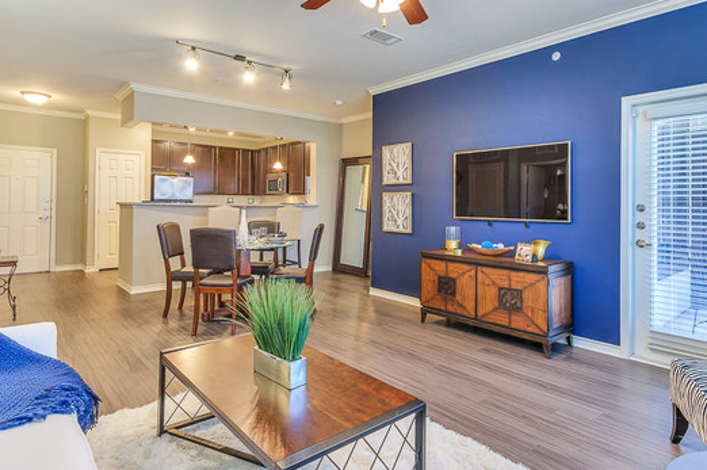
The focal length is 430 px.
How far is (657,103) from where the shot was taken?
3.06m

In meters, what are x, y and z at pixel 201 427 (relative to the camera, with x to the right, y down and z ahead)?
(-0.77, 0.98, 2.31)

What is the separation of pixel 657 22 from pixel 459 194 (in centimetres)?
219

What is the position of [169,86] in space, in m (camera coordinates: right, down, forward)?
(-2.31, -1.89, 5.51)

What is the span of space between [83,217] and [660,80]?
8.40 meters

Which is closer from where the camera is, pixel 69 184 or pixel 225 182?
pixel 69 184

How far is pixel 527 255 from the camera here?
354 centimetres

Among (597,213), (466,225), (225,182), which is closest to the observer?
(597,213)

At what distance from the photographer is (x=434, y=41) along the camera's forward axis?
3879mm

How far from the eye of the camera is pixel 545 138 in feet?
12.3

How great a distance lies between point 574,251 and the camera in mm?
3584

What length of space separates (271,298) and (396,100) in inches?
161

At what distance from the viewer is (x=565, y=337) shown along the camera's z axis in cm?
360

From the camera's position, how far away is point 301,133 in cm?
714

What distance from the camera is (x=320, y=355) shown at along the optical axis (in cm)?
211

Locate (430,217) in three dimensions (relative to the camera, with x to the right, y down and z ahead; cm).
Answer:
(88, -21, 489)

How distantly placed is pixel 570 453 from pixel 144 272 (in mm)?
5296

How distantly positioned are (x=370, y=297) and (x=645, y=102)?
362 cm

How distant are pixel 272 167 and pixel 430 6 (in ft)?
19.4

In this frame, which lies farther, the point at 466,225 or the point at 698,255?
the point at 466,225

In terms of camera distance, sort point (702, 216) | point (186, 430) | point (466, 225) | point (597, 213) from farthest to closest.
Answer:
point (466, 225)
point (597, 213)
point (702, 216)
point (186, 430)

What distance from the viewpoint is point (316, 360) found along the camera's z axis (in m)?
2.04

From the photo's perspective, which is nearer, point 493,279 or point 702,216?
point 702,216
